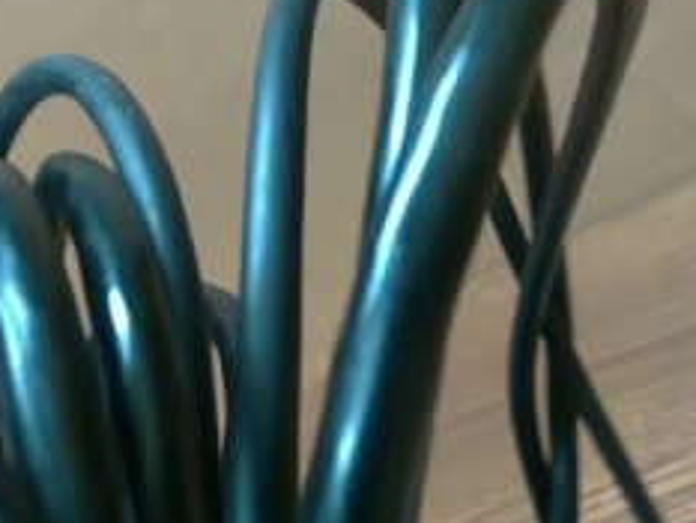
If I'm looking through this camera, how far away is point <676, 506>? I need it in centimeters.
49.4 cm
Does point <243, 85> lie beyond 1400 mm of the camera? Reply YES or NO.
NO
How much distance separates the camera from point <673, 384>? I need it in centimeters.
55.9 cm
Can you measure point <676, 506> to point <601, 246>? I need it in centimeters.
25.9 cm
